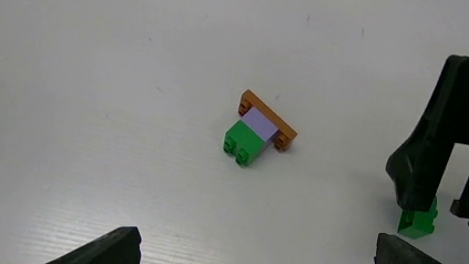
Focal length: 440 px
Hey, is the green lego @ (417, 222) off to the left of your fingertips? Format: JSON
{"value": false}
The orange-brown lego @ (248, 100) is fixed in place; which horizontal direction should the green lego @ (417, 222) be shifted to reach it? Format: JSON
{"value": "left"}
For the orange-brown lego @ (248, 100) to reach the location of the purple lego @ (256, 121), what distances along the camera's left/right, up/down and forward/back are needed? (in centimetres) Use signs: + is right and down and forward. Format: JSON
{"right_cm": 0.7, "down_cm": 2.0, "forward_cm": -0.4}
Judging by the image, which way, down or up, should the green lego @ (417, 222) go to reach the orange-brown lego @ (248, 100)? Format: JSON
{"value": "up"}
